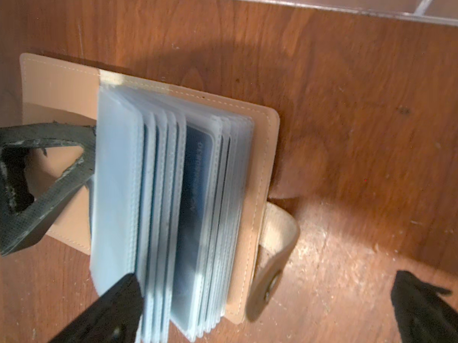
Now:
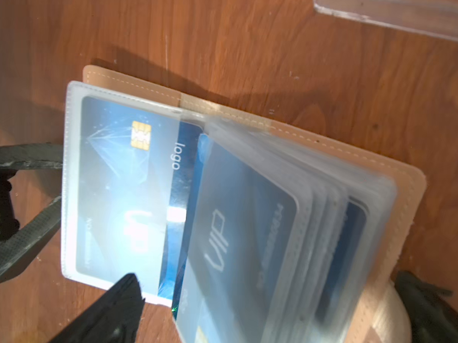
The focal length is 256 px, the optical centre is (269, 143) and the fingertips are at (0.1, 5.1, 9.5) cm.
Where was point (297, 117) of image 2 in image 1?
[183, 79]
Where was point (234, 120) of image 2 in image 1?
[136, 88]
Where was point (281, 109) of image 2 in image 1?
[170, 75]
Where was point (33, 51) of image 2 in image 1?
out of view
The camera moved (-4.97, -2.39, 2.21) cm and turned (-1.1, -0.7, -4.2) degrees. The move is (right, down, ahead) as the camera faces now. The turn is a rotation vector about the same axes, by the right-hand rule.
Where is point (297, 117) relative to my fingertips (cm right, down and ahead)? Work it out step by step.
In image 1: (183, 79)
Lens distortion: small
With the camera's turn undone = (183, 79) rotated by (1.1, 0.7, 4.2) degrees = (191, 68)
Shift in x = 191 - 297 = -106 px
Pixels from centre = 191 - 269 = -78 px
Depth = (focal length * move right - pixels from centre * move ahead) / shift = (256 * (-4.97) - (-78) * 2.21) / (-106) = (-1272.32 - (-172.38)) / (-106) = -1099.94 / (-106) = 10.4 cm
Right of the camera = (x - centre x) * depth / focal length = (297 - 269) * 10.4 / 256 = 1.1 cm
Down from the camera = (y - centre y) * depth / focal length = (117 - 143) * 10.4 / 256 = -1.1 cm
Offset = (right, down, depth) - fingertips = (1.1, -1.1, 10.4) - (0.1, 5.1, 9.5) = (1.0, -6.2, 0.9) cm
Between the fingers? no
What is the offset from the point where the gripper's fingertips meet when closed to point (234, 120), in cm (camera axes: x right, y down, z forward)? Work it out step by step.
In image 1: (136, 88)
Lens distortion: small
With the camera's turn undone = (136, 88) rotated by (1.1, 0.7, 4.2) degrees = (144, 74)
Shift in x = 144 - 234 = -90 px
Pixels from centre = 144 - 269 = -125 px
Depth = (focal length * move right - pixels from centre * move ahead) / shift = (256 * (-4.97) - (-125) * 2.21) / (-90) = (-1272.32 - (-276.25)) / (-90) = -996.07 / (-90) = 11.1 cm
Right of the camera = (x - centre x) * depth / focal length = (234 - 269) * 11.1 / 256 = -1.5 cm
Down from the camera = (y - centre y) * depth / focal length = (120 - 143) * 11.1 / 256 = -1.0 cm
Offset = (right, down, depth) - fingertips = (-1.5, -1.0, 11.1) - (0.1, 5.1, 9.5) = (-1.6, -6.1, 1.6) cm
Between the fingers? no
